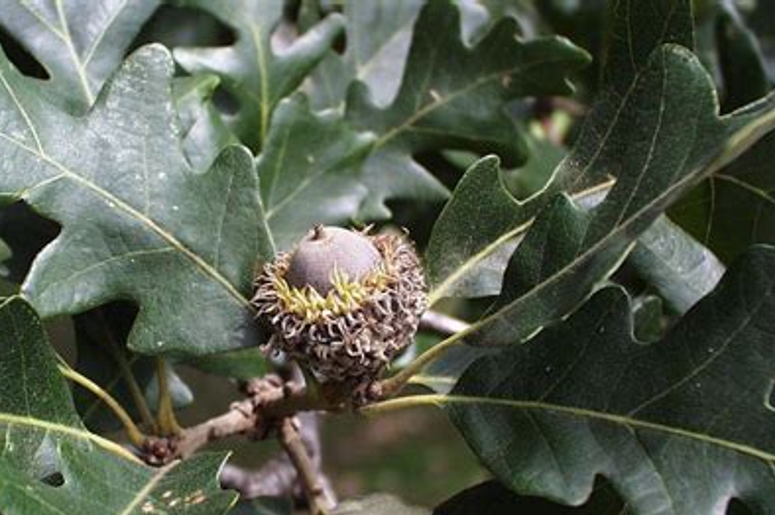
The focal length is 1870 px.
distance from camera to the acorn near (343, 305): 33.0 cm
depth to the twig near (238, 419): 37.2 cm
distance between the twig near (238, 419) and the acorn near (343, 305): 5.1 cm
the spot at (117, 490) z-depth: 32.6 cm
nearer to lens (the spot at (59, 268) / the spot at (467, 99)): the spot at (59, 268)
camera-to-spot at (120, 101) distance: 34.7 cm
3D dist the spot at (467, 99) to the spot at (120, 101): 9.8 cm
